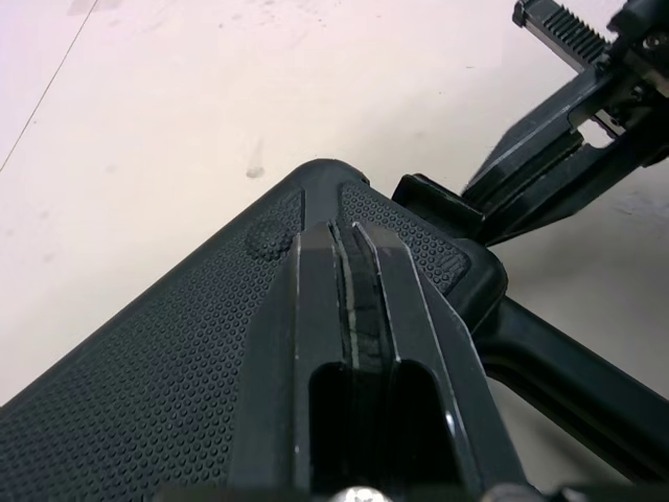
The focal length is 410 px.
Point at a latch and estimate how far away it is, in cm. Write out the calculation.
Location: (438, 202)
Edges: (400, 182), (478, 230)
Size in the image = sqrt((478 - 400)^2 + (230 - 182)^2) = 92 px
Real size: about 3.0 cm
Distance = focal length * real size / size in the image = 410 * 3.0 / 92 = 13.4 cm
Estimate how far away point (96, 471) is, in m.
0.090
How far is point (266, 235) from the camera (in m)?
0.116
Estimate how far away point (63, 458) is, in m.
0.094
